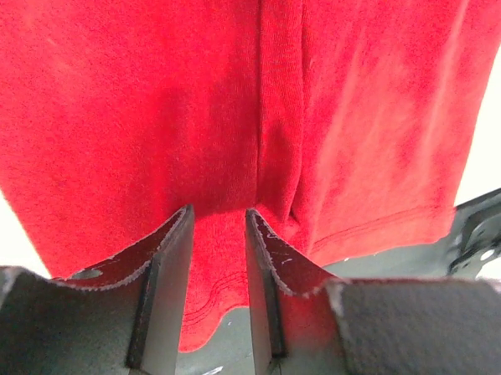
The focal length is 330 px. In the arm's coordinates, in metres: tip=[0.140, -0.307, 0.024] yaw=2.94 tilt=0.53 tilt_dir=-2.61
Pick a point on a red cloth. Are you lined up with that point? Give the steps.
Red cloth: pixel (312, 99)
Going straight down, the gripper lands at: (213, 206)
Offset right in the image ~ 0.046 m
Offset up in the image ~ 0.047 m
Image right, in the arm's axes = (cos(yaw), sin(yaw)) = (cos(2.94), sin(2.94)) = (-0.980, 0.200)
Image up, in the arm's axes = (-sin(yaw), cos(yaw)) = (-0.200, -0.980)
Move = offset right * image right + offset up * image up = 0.046 * (-0.980, 0.200) + 0.047 * (-0.200, -0.980) = (-0.054, -0.037) m
Goal = tip + move = (0.140, -0.307) + (-0.054, -0.037) = (0.086, -0.344) m
Length of the move = sqrt((-0.054)**2 + (-0.037)**2) = 0.065 m
Lined up (within 0.02 m)? 0.065 >= 0.02, so no
